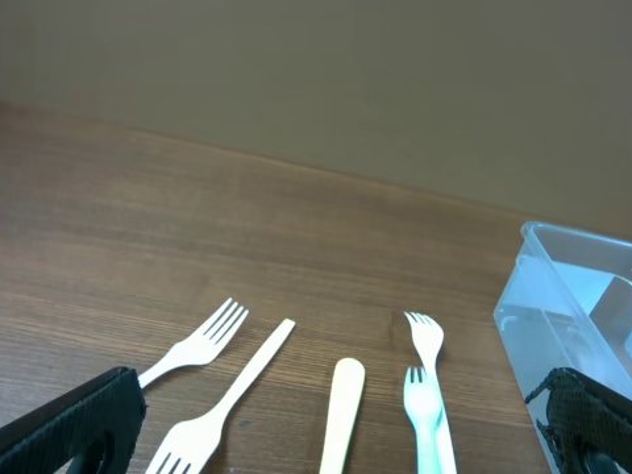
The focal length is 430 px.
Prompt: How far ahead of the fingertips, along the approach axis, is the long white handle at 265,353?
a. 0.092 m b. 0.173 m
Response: b

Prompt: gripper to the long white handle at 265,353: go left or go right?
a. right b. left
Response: b

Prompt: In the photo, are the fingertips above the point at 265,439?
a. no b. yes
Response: b

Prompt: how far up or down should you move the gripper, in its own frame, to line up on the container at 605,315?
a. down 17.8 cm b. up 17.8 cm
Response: a

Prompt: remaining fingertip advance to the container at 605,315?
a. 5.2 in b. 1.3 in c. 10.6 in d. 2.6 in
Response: c

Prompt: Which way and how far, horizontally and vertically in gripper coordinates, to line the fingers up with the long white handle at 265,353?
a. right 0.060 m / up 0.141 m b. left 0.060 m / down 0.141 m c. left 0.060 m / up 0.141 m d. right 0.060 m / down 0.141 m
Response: b

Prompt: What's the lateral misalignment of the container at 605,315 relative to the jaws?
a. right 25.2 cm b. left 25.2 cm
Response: a

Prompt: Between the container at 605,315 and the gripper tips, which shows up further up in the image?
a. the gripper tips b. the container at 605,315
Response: b

